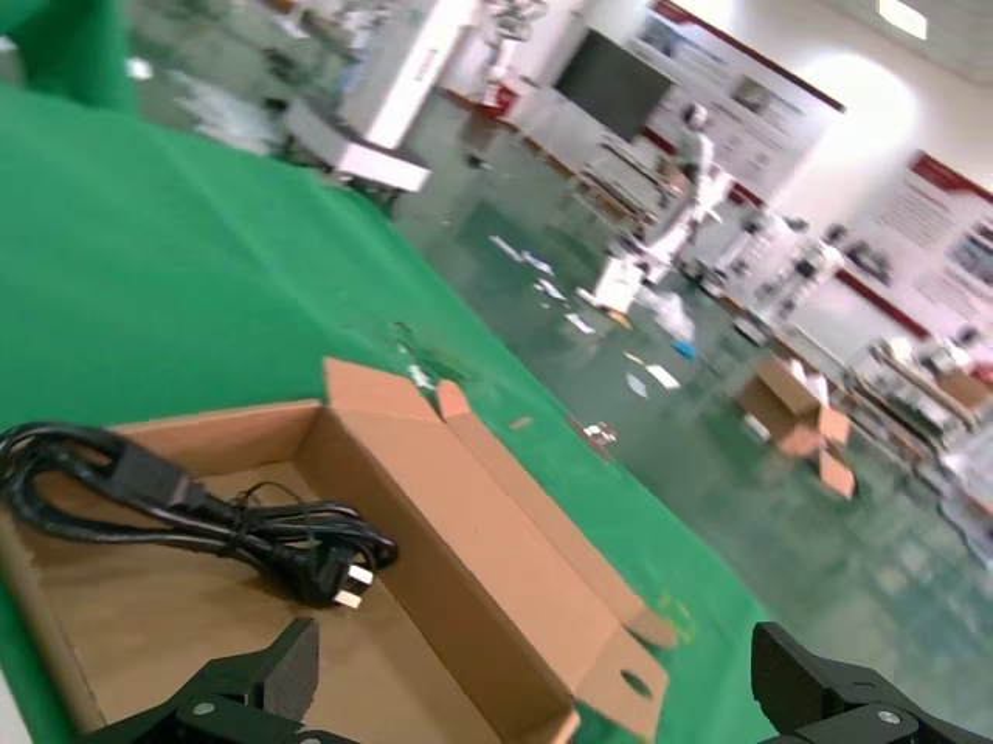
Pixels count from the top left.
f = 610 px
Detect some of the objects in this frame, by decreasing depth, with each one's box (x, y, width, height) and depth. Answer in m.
- black wall screen: [554, 31, 118, 109], 5.870 m
- white wall poster: [630, 0, 214, 202], 5.459 m
- white humanoid robot: [756, 225, 91, 97], 5.390 m
- white humanoid robot: [644, 104, 90, 181], 5.198 m
- white wall poster: [846, 153, 147, 191], 5.035 m
- cardboard box: [937, 370, 56, 41], 4.741 m
- cardboard box: [737, 356, 113, 101], 3.655 m
- cardboard box: [438, 381, 240, 267], 0.551 m
- open brown cardboard box: [0, 361, 667, 383], 0.345 m
- black power cable: [0, 423, 397, 185], 0.315 m

